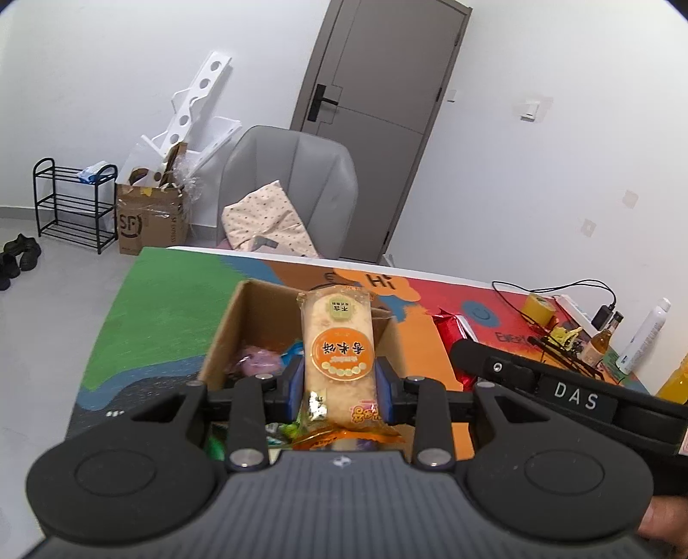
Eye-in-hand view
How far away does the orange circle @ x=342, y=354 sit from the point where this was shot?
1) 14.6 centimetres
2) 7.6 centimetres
1) 14.6 centimetres
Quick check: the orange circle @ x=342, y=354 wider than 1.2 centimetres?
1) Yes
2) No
1) Yes
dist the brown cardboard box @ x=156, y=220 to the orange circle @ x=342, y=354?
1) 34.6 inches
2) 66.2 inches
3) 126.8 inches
2) 66.2 inches
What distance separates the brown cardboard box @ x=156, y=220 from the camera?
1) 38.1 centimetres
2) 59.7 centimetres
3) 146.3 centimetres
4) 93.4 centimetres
3) 146.3 centimetres
